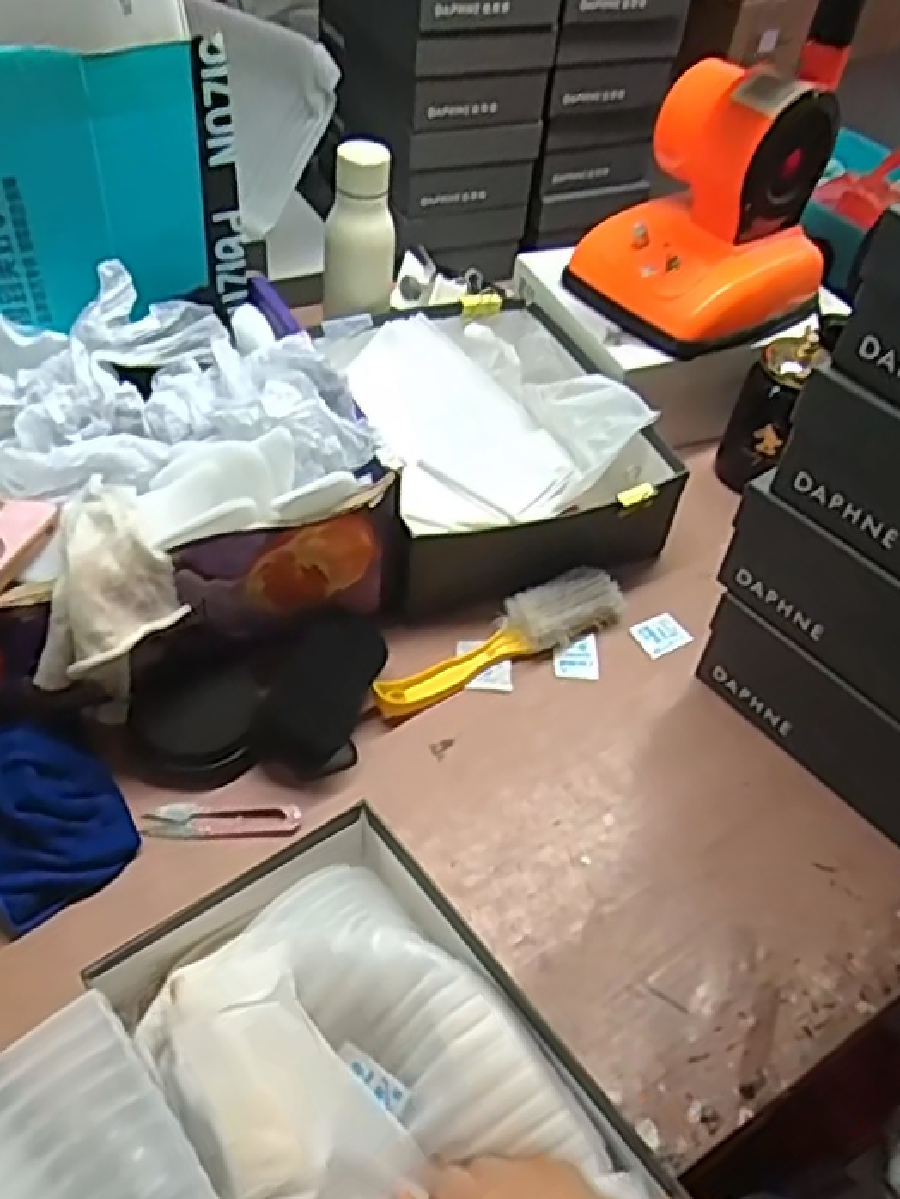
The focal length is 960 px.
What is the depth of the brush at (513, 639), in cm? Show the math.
Edges: (372, 698), (618, 586)
Actual size across the view ≈ 21.5 cm
Size in pixels = √((618 − 372)² + (698 − 586)²) = 270 px
Distance = focal length × actual size ÷ size in pixels = 960 × 21.5 ÷ 270 = 76.4 cm
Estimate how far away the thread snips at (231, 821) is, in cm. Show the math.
Edges: (139, 821), (302, 821)
Actual size across the view ≈ 11.0 cm
Size in pixels = 302 − 139 = 163 px
Distance = focal length × actual size ÷ size in pixels = 960 × 11.0 ÷ 163 = 64.8 cm
